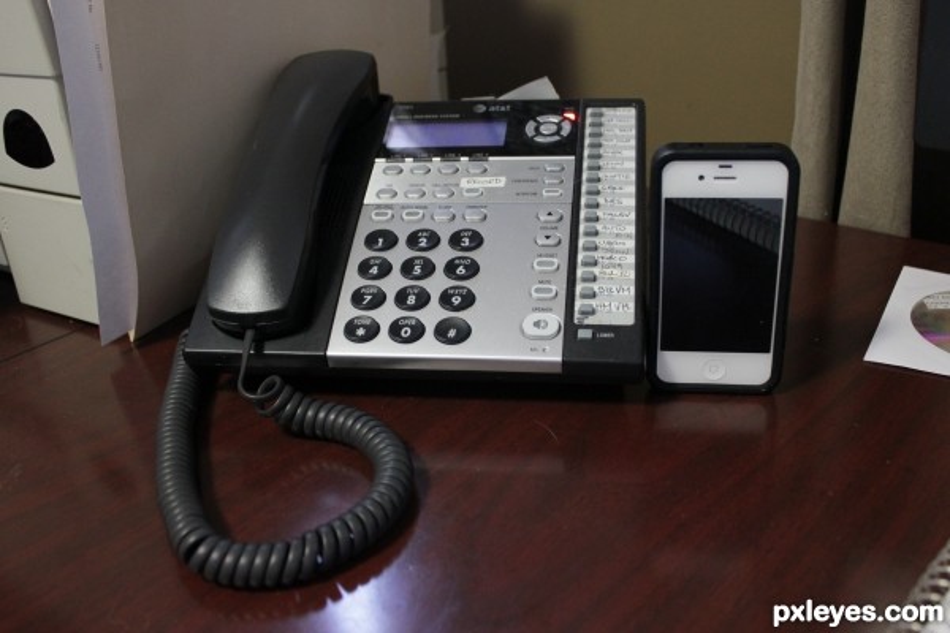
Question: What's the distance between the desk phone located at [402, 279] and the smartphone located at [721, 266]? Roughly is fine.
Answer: 160 millimetres

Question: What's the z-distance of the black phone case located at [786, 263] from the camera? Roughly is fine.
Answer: 671 millimetres

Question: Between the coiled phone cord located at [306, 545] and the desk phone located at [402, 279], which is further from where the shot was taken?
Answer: the desk phone

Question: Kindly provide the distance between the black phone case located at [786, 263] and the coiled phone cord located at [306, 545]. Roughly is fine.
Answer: 264 millimetres

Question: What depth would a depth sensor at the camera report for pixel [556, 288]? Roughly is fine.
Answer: 698 millimetres

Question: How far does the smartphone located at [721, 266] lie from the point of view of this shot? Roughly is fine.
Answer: 674 millimetres

